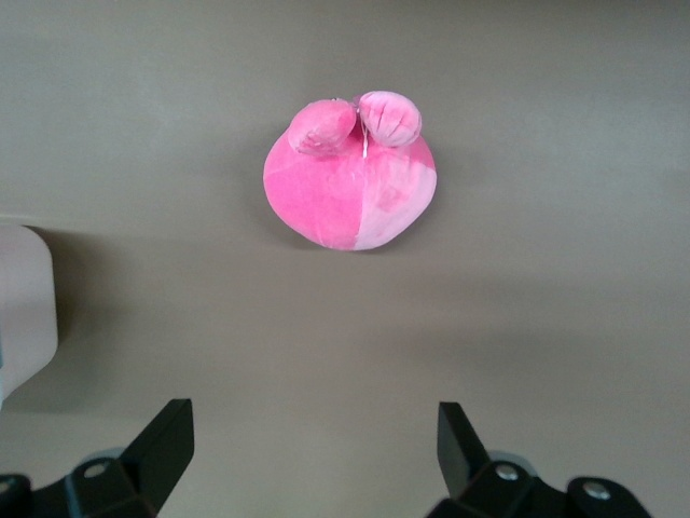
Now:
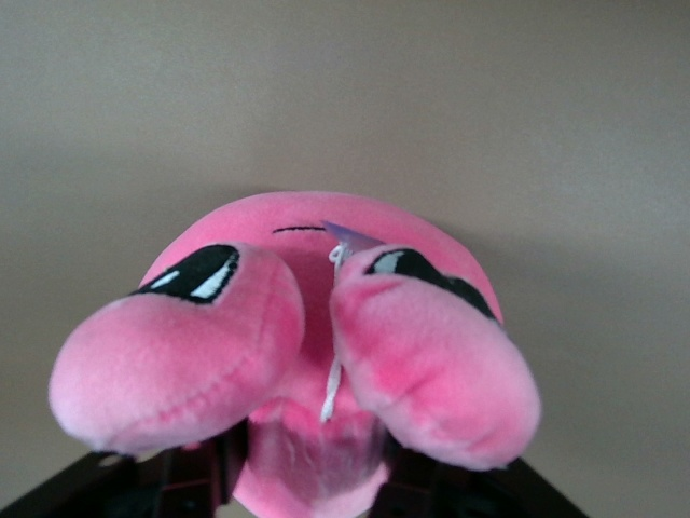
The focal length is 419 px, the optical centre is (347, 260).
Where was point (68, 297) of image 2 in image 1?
[211, 193]
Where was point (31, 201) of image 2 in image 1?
[190, 142]
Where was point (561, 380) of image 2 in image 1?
[475, 206]
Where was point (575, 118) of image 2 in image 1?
[458, 68]
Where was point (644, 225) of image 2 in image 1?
[502, 117]
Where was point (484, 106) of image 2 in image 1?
[414, 67]
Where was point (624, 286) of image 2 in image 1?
[498, 150]
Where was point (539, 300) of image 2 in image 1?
[456, 163]
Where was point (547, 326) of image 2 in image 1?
[463, 177]
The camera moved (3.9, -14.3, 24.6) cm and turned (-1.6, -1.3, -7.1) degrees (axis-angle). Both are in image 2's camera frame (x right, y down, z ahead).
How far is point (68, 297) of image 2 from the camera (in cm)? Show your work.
Match in image 1: (211, 193)
Lens distortion: small
Corrected for the turn = (211, 193) rotated by (1.6, 1.3, 7.1) degrees = (231, 166)
Shift in x = 231 - 68 = 163 px
Pixels from centre = 231 - 347 = -116 px
Depth = (focal length * move right - pixels from centre * move ahead) / shift = (419 * 3.9 - (-116) * 24.6) / 163 = (1634.1 - (-2853.6)) / 163 = 4487.7 / 163 = 27.5 cm
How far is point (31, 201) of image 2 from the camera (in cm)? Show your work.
Match in image 1: (190, 142)
Lens distortion: small
Corrected for the turn = (190, 142) rotated by (1.6, 1.3, 7.1) degrees = (216, 112)
Shift in x = 216 - 31 = 185 px
Pixels from centre = 216 - 347 = -131 px
Depth = (focal length * move right - pixels from centre * move ahead) / shift = (419 * 3.9 - (-131) * 24.6) / 185 = (1634.1 - (-3222.6)) / 185 = 4856.7 / 185 = 26.3 cm
